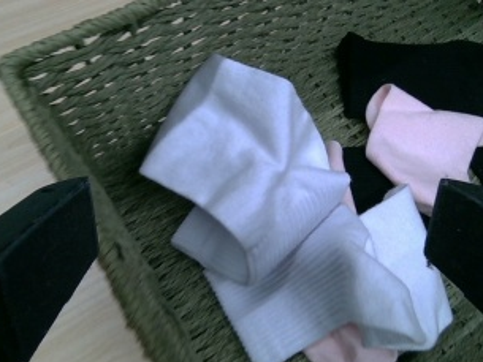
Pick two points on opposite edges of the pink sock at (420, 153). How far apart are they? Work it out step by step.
True size ≈ 7.8 cm
Edge pixels: (369, 135), (467, 170)
Apparent size = √((467 − 369)² + (170 − 135)²) = 104 px
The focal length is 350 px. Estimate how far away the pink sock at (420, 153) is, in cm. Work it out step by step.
Depth = focal length × true size ÷ apparent size = 350 × 7.8 ÷ 104 = 26.2 cm
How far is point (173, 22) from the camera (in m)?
0.164
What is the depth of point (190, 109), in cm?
19.6
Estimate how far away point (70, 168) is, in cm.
13.0
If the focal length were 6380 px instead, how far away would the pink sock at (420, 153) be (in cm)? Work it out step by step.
Depth = focal length × true size ÷ apparent size = 6380 × 7.8 ÷ 104 = 478.5 cm
